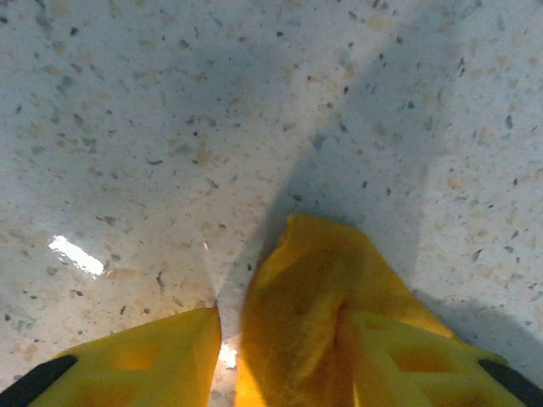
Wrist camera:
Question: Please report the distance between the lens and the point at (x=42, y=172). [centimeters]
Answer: 7 cm

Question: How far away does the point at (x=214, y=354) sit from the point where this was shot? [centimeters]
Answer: 9 cm

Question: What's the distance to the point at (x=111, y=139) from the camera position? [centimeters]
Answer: 7 cm

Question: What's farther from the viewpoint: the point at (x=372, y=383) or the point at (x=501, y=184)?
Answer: The point at (x=501, y=184)

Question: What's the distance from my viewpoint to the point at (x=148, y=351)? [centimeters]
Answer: 7 cm

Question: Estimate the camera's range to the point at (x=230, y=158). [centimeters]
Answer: 8 cm

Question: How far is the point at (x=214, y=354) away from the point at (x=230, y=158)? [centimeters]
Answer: 5 cm

